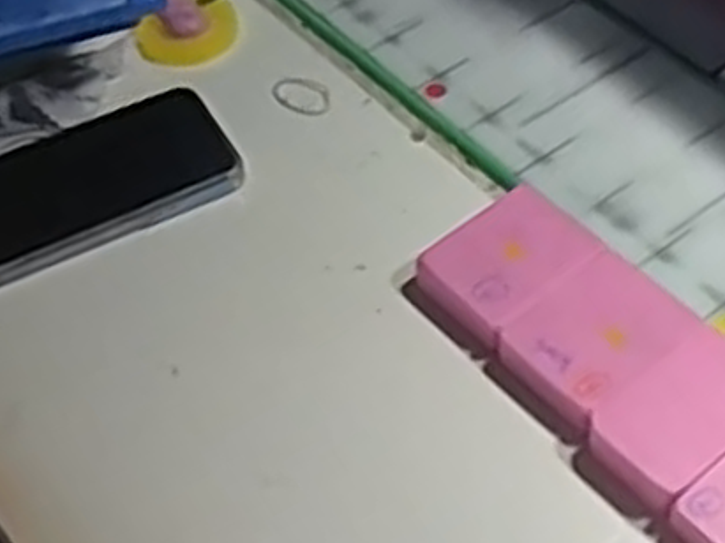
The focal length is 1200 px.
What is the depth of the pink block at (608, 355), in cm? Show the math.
Edges: (527, 404), (654, 281)
True size ≈ 7.3 cm
Apparent size = sqrt((654 - 527)^2 + (404 - 281)^2) = 177 px
Depth = focal length * true size / apparent size = 1200 * 7.3 / 177 = 49.5 cm
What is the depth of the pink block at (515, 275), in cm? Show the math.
Edges: (437, 320), (562, 209)
True size ≈ 7.1 cm
Apparent size = sqrt((562 - 437)^2 + (320 - 209)^2) = 167 px
Depth = focal length * true size / apparent size = 1200 * 7.1 / 167 = 51.0 cm
